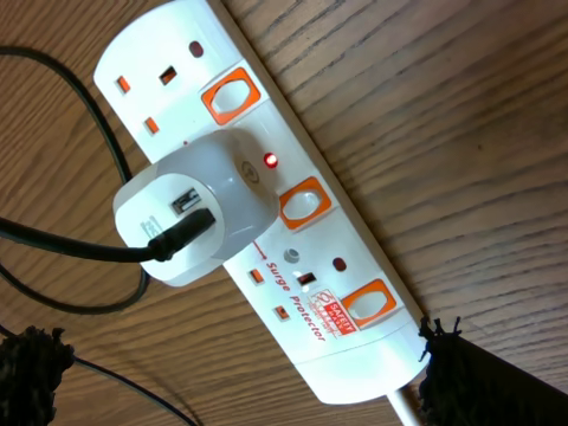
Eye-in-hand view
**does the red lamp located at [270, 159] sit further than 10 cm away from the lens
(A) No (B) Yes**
B

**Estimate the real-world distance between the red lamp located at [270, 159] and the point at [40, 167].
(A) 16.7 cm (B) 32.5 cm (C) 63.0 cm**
A

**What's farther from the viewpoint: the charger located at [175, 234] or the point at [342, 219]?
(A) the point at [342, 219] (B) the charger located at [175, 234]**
A

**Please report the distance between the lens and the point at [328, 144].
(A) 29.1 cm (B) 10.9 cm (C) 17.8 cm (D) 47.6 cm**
C

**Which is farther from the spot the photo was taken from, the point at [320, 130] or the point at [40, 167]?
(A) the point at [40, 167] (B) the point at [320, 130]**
A

